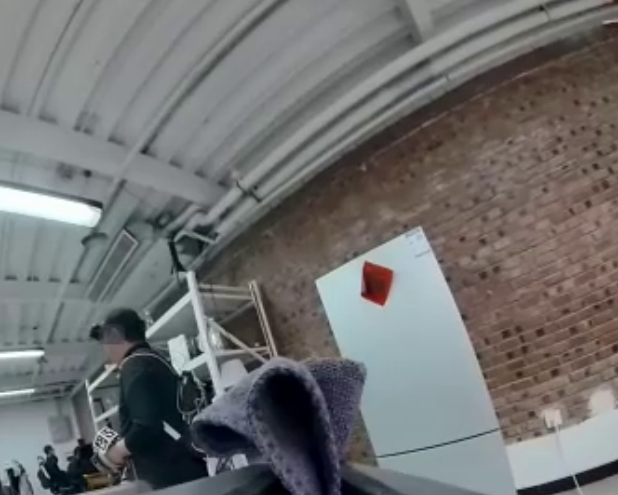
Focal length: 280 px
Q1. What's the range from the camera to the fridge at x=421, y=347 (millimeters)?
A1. 983mm

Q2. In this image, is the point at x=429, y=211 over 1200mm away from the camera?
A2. Yes

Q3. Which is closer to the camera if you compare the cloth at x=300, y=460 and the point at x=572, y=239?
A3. The cloth at x=300, y=460

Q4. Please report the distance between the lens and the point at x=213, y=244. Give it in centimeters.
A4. 249.2cm

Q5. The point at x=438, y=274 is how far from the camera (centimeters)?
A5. 102.7cm

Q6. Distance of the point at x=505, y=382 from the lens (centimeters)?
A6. 122.8cm

